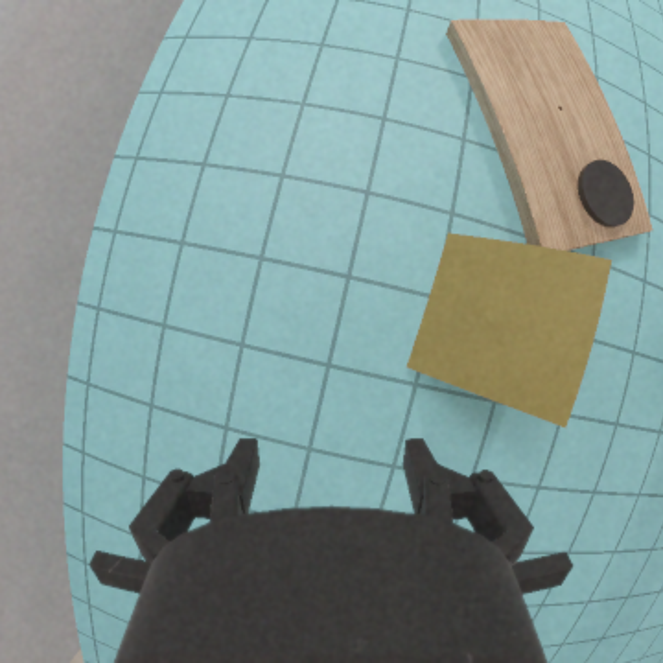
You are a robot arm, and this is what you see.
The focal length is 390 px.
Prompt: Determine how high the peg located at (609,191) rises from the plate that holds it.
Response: 0.007 meters.

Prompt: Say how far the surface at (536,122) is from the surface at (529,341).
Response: 0.155 meters.

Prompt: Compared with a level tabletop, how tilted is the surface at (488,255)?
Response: 44 deg.

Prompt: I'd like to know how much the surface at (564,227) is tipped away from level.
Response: 0 deg.

